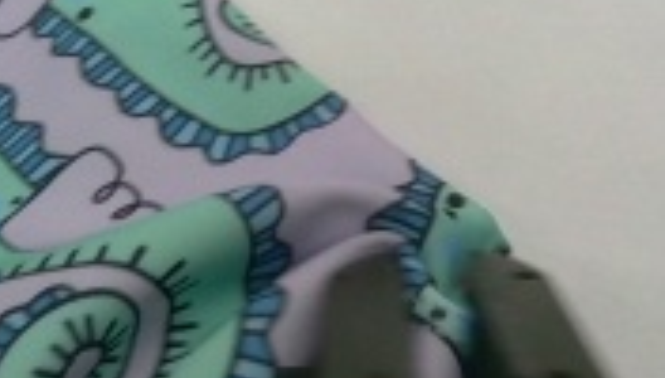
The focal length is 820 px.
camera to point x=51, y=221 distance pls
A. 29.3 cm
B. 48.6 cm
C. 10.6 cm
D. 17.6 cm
C. 10.6 cm
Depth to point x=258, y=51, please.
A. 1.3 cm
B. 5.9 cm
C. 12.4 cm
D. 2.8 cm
C. 12.4 cm
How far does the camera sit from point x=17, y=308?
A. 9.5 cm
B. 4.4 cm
A. 9.5 cm
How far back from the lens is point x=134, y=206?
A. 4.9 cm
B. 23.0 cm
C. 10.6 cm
C. 10.6 cm
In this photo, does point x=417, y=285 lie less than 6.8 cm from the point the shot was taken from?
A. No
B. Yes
A. No
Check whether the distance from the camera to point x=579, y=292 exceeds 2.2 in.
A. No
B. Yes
B. Yes
